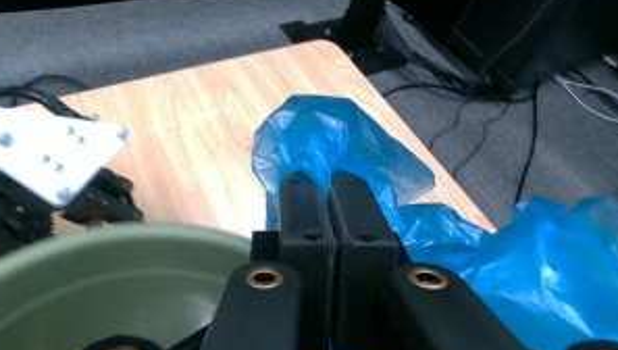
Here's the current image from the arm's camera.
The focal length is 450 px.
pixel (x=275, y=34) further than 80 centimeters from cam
yes
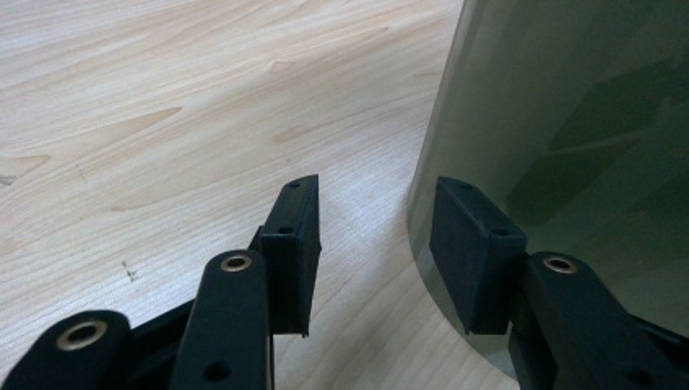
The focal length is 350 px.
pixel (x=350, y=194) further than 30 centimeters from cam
no
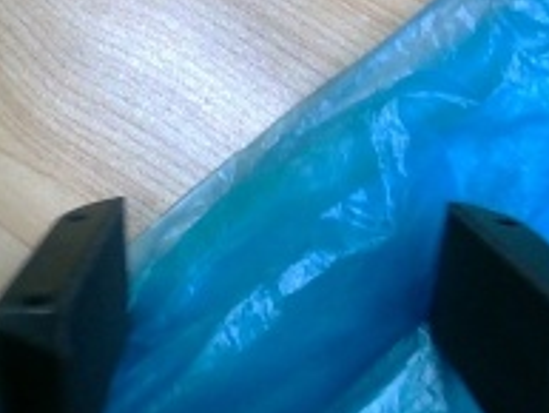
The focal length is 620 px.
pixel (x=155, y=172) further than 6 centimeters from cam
yes
